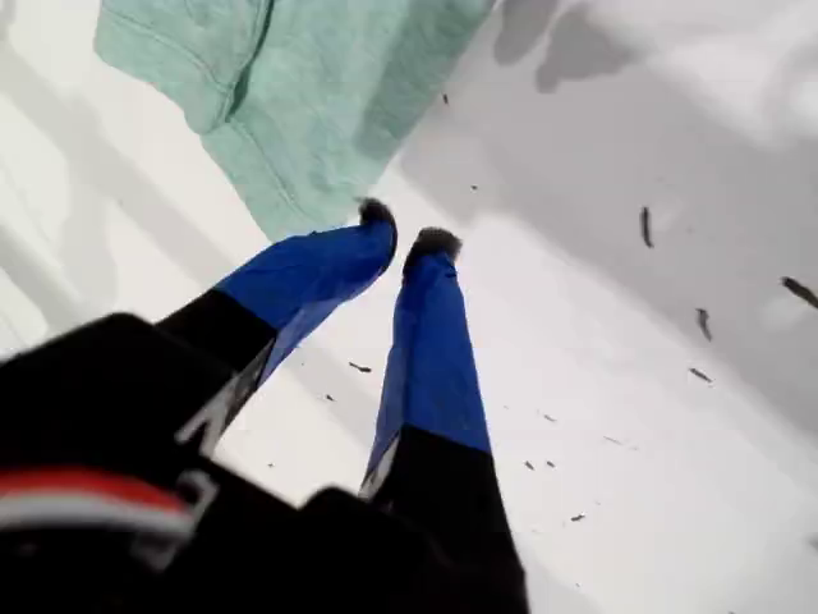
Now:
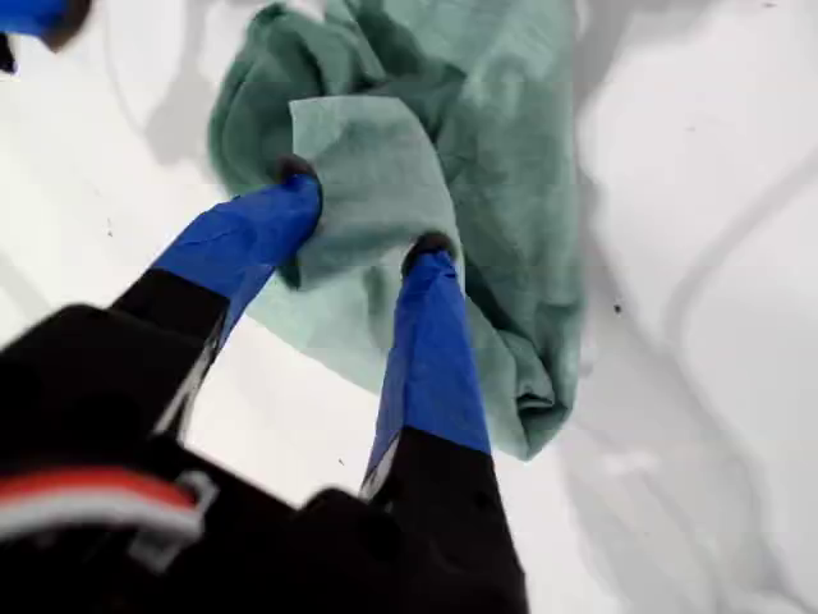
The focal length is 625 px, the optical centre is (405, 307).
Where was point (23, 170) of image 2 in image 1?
out of view
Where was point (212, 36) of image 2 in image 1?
out of view
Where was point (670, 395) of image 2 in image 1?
out of view
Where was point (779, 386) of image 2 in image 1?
out of view
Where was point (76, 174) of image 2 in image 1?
out of view
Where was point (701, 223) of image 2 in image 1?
out of view
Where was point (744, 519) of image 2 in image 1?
out of view
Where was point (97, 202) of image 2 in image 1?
out of view
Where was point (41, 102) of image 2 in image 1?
out of view
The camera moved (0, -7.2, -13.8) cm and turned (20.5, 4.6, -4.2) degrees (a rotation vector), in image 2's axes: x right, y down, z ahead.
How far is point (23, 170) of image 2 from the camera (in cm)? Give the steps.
Same point in image 1: out of view, so can't triangulate
Depth by eye ≈ 49.4 cm
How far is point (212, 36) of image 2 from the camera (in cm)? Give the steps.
Same point in image 1: out of view, so can't triangulate
Depth by eye ≈ 36.6 cm
